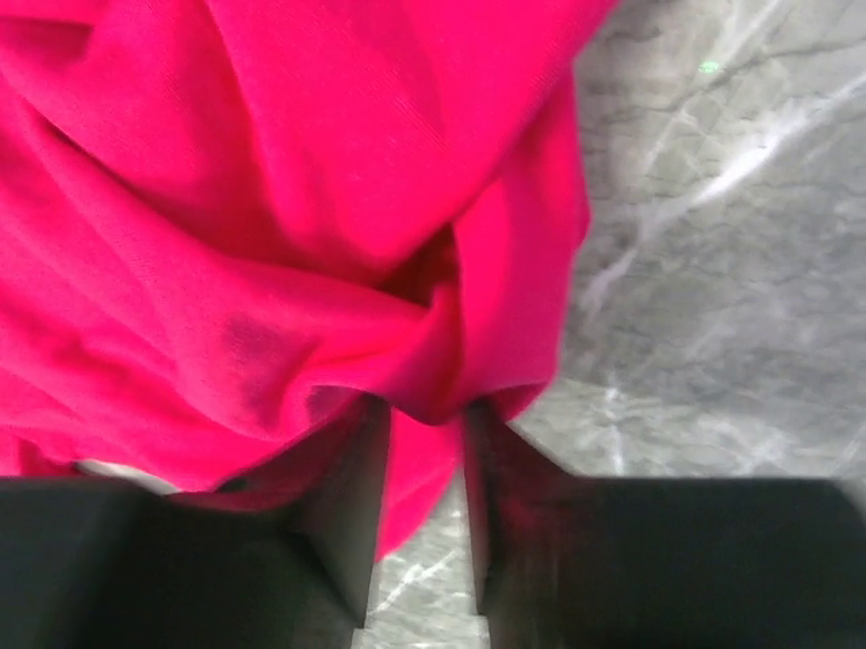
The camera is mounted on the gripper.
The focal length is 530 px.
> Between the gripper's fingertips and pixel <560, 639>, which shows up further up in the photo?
the gripper's fingertips
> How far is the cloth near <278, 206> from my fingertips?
0.064 metres
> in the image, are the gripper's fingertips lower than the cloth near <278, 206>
yes
